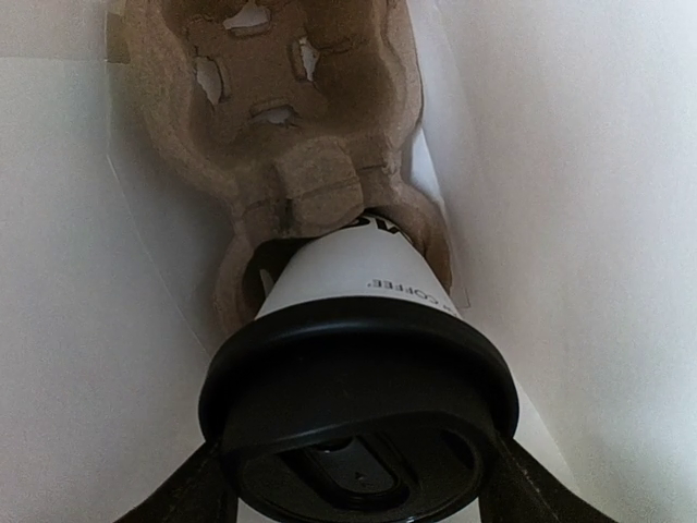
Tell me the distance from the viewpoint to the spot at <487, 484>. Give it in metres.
~0.085m
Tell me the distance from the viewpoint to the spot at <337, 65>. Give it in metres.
~0.144m
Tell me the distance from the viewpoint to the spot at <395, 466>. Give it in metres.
~0.076m
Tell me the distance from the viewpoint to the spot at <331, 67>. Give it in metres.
~0.145m
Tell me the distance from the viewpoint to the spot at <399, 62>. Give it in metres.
~0.140m
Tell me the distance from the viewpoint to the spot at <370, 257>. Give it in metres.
~0.110m
